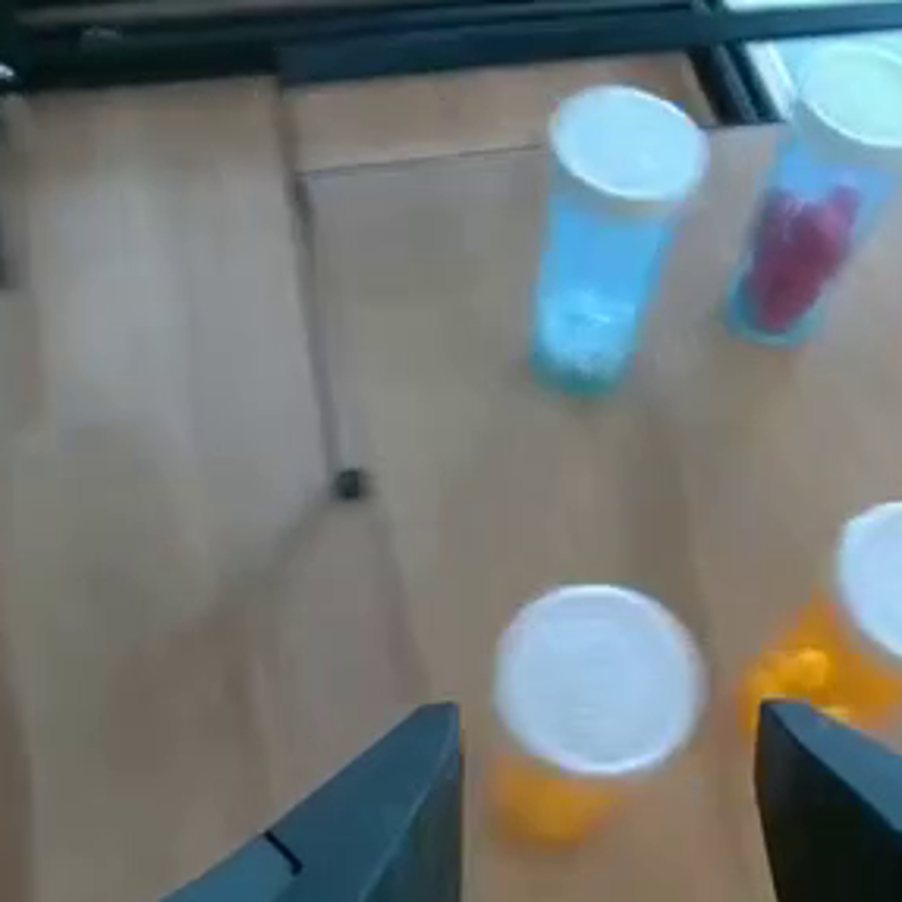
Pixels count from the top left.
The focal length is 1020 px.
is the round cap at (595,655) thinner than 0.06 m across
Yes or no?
Yes

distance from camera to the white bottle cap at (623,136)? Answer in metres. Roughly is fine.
0.18

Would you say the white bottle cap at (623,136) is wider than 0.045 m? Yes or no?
No

